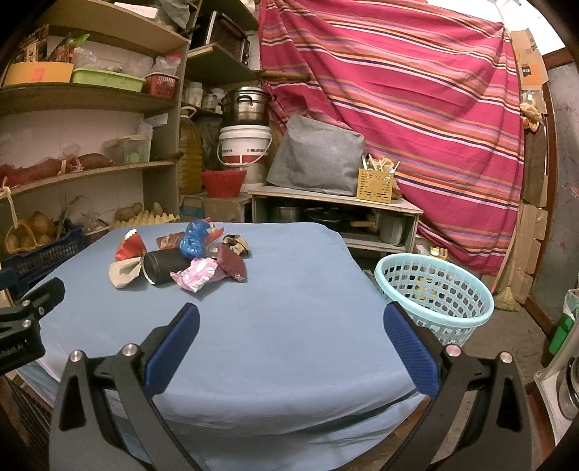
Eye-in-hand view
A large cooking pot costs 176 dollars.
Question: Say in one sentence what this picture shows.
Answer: It shows a storage or kitchen area with a cloth-covered table holding a few small items, surrounded by shelves, containers and a hanging striped cloth.

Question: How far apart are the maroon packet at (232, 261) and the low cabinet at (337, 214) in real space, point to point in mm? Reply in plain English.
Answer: The distance is about 758 millimetres.

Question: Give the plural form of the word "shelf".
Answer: The plural of "shelf" is "shelves".

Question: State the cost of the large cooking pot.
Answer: The large cooking pot costs 176 dollars.

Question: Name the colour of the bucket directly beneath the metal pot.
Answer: The bucket is white.

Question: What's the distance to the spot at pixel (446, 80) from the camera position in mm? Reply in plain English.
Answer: Roughly 821 millimetres.

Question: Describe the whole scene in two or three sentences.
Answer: A large table covered with a plain cloth stands in the middle of the room, with a small group of packets and other items near its far left side. Shelves on the left and a low unit at the back hold pots, buckets, baskets and food, while a striped cloth hangs on the back wall. Black gripper parts are visible along the lower edge of the view.

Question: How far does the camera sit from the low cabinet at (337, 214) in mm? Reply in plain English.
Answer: The low cabinet at (337, 214) sits about 1049 millimetres away.

